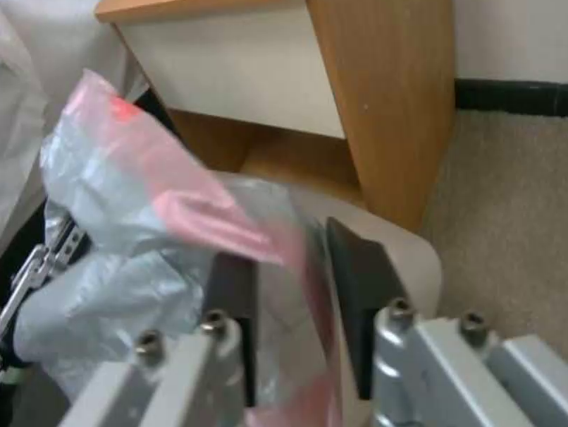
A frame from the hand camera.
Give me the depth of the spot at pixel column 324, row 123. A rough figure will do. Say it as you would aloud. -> forty-two centimetres
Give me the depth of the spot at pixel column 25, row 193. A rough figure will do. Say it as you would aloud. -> forty-nine centimetres
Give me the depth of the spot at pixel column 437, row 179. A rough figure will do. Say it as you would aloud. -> sixty-eight centimetres
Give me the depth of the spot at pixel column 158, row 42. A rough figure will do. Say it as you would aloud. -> forty-nine centimetres
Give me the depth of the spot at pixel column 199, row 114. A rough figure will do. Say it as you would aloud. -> sixty-eight centimetres
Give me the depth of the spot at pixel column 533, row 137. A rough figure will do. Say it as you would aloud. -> sixty-three centimetres
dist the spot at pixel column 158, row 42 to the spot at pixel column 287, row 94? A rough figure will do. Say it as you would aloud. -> twenty-one centimetres
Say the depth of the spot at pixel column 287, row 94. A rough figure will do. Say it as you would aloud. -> forty-two centimetres
